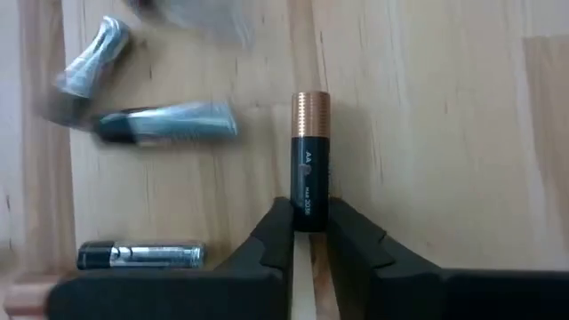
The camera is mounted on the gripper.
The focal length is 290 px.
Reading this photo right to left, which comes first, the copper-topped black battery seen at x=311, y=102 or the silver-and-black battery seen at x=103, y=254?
The copper-topped black battery
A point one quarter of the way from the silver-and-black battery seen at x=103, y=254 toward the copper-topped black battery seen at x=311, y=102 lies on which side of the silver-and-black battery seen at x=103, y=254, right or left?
Right
